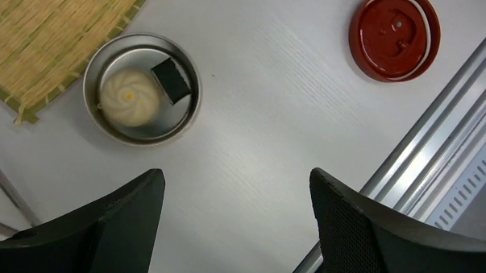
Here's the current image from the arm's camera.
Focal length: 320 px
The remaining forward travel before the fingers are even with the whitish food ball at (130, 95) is 146mm.
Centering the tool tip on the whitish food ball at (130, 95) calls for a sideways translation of 102mm to the left.
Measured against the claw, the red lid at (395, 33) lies right.
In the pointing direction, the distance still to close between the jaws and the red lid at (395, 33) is 278mm.
